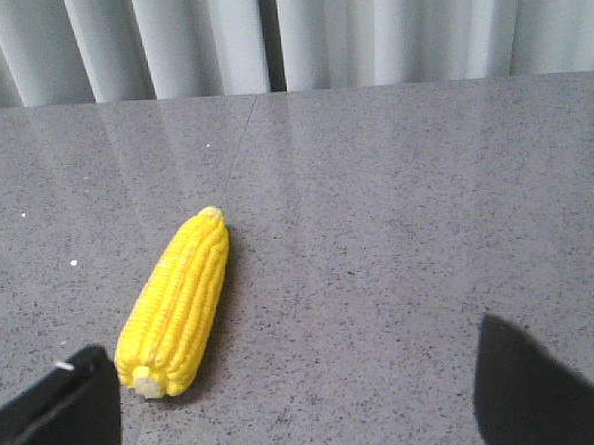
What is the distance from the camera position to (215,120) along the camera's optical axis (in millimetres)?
678

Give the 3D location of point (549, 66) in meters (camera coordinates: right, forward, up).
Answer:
(0.308, 0.697, 0.190)

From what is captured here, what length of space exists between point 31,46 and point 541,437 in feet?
2.58

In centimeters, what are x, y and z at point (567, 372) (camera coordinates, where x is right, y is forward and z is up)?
(4.5, 9.4, -2.5)

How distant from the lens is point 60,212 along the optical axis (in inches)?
21.13

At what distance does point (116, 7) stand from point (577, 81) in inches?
22.08

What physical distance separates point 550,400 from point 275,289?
1.100 feet

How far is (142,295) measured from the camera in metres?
0.36

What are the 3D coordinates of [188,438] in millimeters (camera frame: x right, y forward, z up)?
(-62, 322, -124)

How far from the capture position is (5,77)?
2.578ft

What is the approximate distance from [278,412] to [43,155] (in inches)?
17.99

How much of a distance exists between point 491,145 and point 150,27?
16.83 inches

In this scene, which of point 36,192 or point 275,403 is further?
point 36,192

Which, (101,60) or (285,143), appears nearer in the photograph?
(285,143)

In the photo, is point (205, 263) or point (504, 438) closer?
point (504, 438)

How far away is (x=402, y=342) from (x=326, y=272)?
0.288 feet

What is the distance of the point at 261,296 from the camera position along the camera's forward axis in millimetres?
414

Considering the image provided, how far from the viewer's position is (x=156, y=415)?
13.26 inches

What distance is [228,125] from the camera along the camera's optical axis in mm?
659

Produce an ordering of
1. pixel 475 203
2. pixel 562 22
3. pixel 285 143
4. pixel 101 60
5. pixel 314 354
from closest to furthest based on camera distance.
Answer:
pixel 314 354
pixel 475 203
pixel 285 143
pixel 562 22
pixel 101 60

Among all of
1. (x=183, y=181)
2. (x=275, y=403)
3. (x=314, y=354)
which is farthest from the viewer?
(x=183, y=181)

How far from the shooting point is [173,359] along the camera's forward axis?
0.32m

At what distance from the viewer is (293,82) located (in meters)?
0.73
